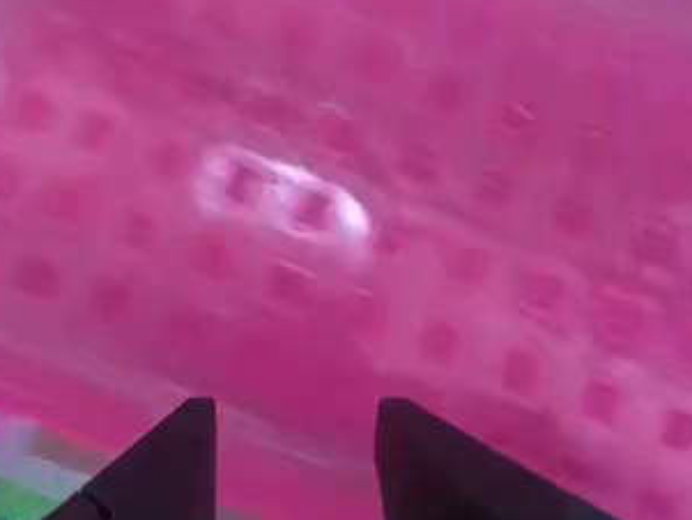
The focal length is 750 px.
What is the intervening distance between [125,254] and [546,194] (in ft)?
0.31

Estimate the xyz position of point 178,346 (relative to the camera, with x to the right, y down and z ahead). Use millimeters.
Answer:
(-37, 19, 162)

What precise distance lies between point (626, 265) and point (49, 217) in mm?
129

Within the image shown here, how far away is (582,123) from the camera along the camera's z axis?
7.12 inches

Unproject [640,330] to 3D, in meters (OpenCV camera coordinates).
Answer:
(0.062, 0.015, 0.172)

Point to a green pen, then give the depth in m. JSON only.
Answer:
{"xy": [14, 505], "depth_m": 0.148}

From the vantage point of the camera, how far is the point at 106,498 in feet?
0.23

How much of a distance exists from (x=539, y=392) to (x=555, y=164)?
2.01 inches

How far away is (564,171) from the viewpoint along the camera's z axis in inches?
7.01

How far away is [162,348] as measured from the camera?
0.530ft

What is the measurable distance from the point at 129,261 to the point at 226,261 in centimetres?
2.2

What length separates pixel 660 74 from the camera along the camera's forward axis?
0.609ft

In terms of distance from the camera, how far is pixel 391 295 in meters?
0.17

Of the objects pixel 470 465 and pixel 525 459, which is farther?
pixel 525 459

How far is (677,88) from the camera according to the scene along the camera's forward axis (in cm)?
18.5

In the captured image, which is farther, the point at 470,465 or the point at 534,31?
the point at 534,31

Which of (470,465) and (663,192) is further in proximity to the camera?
(663,192)

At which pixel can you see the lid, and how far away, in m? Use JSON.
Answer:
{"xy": [412, 180], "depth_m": 0.174}

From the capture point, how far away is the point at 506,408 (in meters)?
0.17
